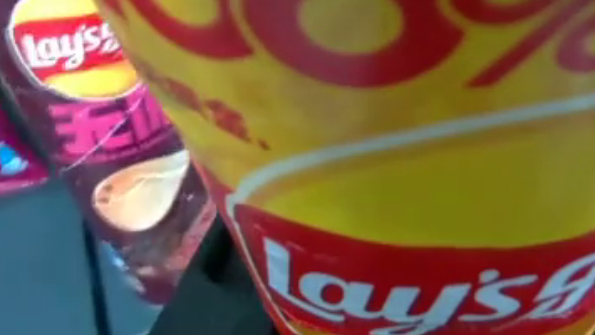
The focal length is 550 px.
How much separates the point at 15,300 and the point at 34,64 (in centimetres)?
18.1

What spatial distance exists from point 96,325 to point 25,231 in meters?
0.093

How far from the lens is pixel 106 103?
0.213 m

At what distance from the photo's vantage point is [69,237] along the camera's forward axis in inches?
14.13

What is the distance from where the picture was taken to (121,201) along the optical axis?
247 mm

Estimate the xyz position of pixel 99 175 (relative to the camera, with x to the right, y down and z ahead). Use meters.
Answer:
(-0.078, 0.003, 0.235)

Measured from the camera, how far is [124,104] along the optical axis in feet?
0.708

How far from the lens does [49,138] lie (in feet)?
0.734

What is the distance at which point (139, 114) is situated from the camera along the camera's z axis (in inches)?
8.70

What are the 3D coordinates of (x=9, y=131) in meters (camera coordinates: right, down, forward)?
(-0.189, -0.025, 0.396)

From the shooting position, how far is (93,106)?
21.2 centimetres

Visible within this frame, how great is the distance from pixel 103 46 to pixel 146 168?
0.187 feet

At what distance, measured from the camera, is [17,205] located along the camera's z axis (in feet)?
1.261

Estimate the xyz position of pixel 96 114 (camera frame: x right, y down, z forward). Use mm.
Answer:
(-73, -20, 215)

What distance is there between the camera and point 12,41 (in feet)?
0.632
